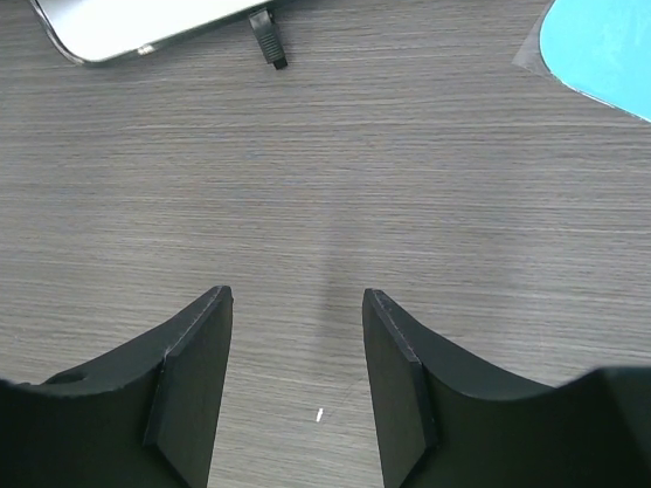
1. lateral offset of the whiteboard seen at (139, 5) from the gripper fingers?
Left: 102 mm
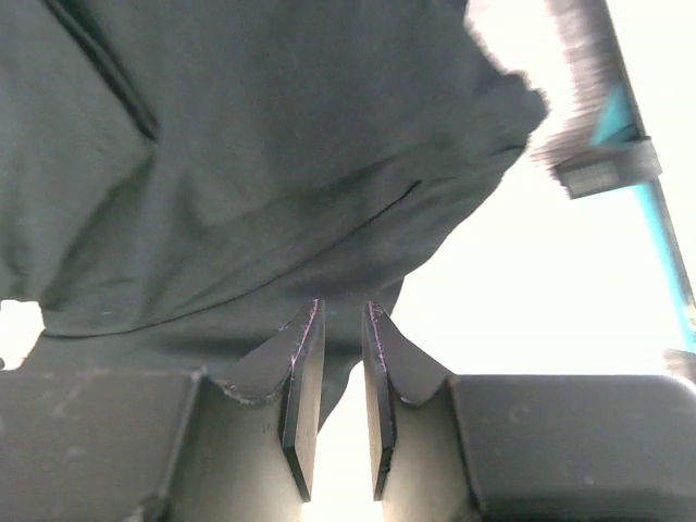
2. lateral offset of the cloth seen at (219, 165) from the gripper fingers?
Left: 47 mm
